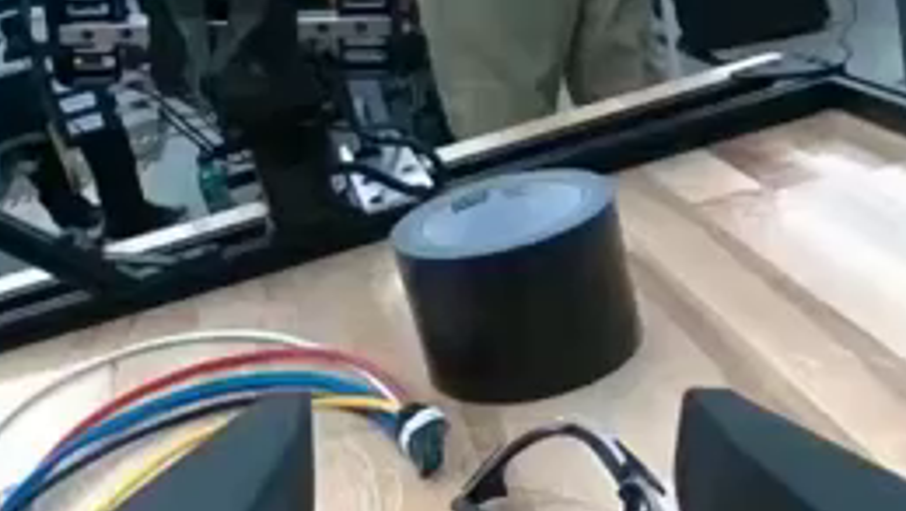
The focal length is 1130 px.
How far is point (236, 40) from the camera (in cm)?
55.5
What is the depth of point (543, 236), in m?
0.481
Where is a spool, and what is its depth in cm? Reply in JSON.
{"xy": [508, 246], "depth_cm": 47.9}
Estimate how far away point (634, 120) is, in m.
0.811
